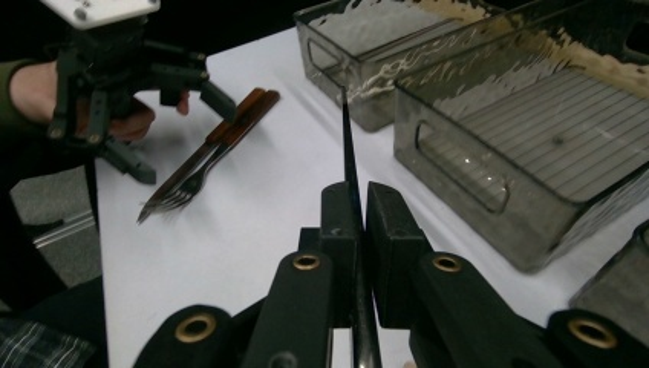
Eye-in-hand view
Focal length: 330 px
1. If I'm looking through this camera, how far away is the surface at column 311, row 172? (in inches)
Estimated at 12.1 in.
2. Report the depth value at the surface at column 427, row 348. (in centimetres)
6.8 cm, roughly.
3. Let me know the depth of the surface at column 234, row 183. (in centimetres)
It's roughly 31.1 cm from the lens.
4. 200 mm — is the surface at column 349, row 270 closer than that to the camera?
Yes
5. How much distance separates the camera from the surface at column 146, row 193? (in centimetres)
Its depth is about 31.6 cm.
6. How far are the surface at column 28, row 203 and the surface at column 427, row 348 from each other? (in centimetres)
~165.8 cm
